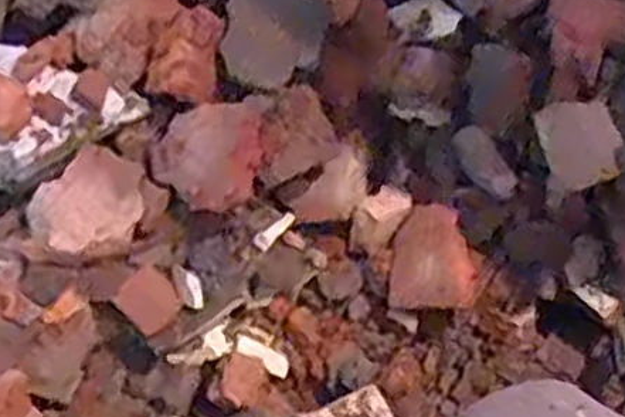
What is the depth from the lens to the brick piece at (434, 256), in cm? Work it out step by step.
Edge pixels: (434, 203), (434, 309)
True span parallel to the image plane ≈ 9.3 cm
Span in pixels = 309 - 203 = 106 px
Focal length ≈ 980 px
Depth = focal length * true span / span in pixels = 980 * 9.3 / 106 = 86.0 cm
